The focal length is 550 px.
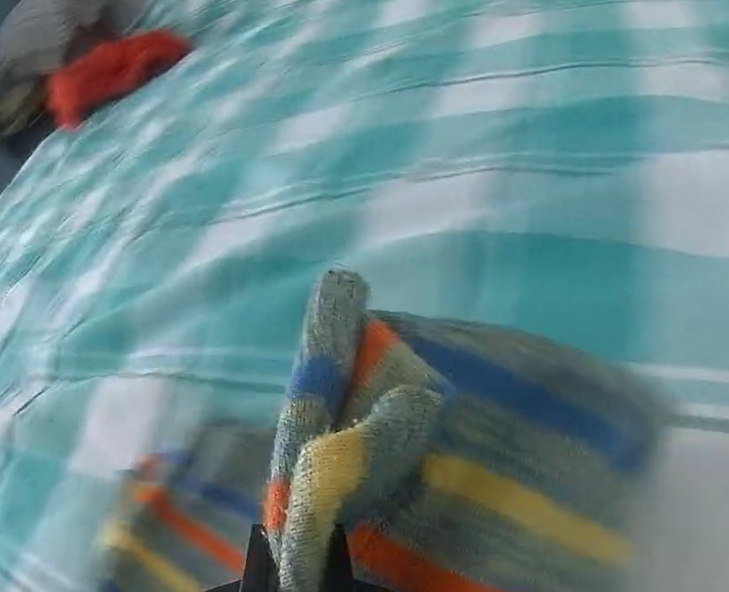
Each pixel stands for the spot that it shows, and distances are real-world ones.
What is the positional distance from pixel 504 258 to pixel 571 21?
1.229 ft

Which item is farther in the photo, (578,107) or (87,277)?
(87,277)

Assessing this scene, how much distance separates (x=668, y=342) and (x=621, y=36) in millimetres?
368

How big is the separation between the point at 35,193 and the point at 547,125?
90.3cm

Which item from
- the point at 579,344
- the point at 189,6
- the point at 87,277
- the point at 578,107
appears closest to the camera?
the point at 579,344

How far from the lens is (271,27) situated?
898 mm

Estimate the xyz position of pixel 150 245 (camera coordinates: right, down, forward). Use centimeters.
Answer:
(-19.3, -5.1, 47.7)

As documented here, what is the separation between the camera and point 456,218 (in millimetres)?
311

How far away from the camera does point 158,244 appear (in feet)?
1.539

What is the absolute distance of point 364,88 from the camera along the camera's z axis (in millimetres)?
539

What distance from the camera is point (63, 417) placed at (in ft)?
1.178

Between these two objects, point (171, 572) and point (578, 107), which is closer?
point (171, 572)

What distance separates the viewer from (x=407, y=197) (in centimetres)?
34.8

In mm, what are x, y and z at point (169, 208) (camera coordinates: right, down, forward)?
(-188, -91, 516)

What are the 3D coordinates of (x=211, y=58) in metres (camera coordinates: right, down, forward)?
(-0.264, -0.452, 0.933)

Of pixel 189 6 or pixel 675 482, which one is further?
pixel 189 6

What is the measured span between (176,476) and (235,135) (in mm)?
416

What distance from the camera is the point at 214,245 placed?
418 mm

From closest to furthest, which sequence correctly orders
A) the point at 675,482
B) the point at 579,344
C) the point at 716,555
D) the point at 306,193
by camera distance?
the point at 716,555 < the point at 675,482 < the point at 579,344 < the point at 306,193

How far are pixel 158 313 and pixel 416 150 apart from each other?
0.740ft

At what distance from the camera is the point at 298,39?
777 mm

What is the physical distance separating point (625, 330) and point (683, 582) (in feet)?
0.362

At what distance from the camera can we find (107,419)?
33.7cm
